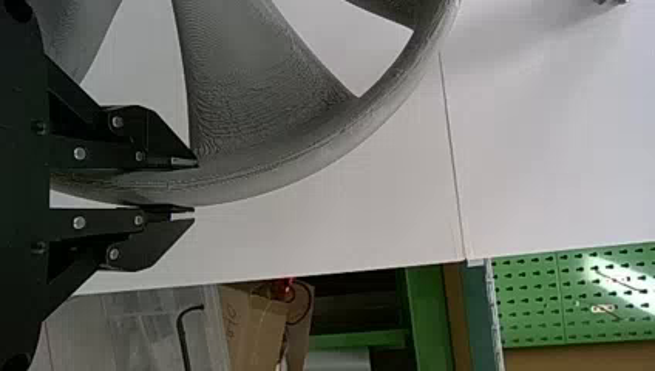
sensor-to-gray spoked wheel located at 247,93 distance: 0.155 m
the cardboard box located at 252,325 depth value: 0.804 m
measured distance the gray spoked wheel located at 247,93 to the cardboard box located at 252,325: 0.764 m
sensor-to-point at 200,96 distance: 0.152 m
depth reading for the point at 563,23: 0.382 m
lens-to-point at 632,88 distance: 0.376 m
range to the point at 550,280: 1.200 m
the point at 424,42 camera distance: 0.147 m
